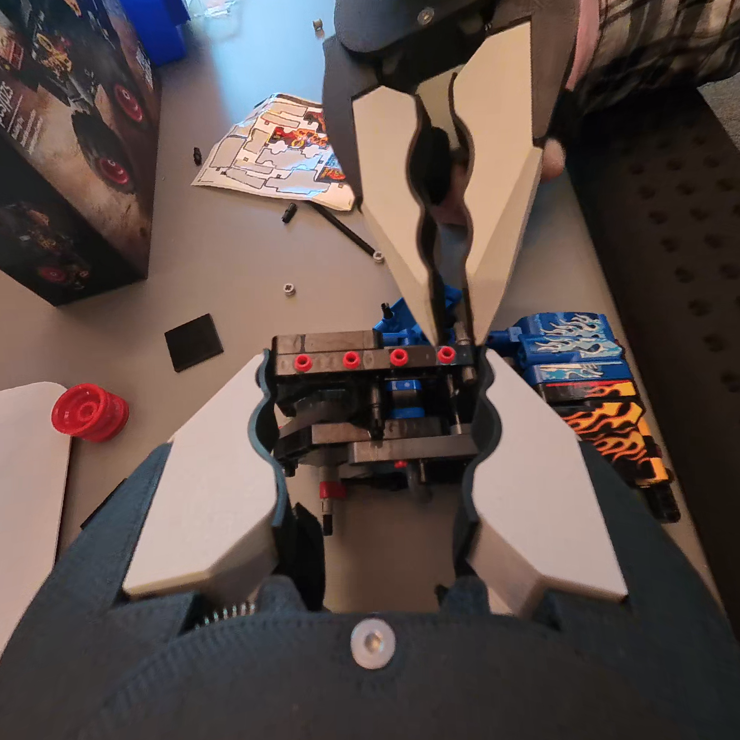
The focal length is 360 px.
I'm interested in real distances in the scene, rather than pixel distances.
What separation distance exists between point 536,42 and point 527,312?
0.438 ft

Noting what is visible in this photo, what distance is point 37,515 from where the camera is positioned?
20.1cm

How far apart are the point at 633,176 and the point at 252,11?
0.447 meters

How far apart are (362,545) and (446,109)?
0.337 m

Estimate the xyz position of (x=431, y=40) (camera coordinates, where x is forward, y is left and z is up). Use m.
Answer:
(0.138, -0.023, 0.117)

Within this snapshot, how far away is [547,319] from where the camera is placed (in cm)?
15.6

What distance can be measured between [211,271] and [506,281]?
0.219 m

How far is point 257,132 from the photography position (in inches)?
12.67

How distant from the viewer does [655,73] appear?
24.5cm

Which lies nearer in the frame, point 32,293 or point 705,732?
point 705,732

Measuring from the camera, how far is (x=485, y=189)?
4.89 inches

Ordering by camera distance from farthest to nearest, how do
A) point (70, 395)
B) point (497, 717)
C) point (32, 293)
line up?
point (32, 293) → point (70, 395) → point (497, 717)

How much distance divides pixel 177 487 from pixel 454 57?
173 millimetres

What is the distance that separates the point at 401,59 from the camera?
0.144m

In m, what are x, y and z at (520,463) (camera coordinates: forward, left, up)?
(0.081, -0.034, -0.022)

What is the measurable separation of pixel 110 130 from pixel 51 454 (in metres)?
0.226

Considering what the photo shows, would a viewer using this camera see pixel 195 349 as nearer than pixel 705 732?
No

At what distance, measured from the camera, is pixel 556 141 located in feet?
0.471

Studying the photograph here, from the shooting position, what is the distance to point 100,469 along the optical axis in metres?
0.213

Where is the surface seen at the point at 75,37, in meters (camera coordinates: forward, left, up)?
(0.260, 0.194, 0.218)

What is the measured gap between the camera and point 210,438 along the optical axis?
8.9cm

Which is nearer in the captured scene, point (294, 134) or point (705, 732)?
point (705, 732)

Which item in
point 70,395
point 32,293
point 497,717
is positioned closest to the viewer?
point 497,717
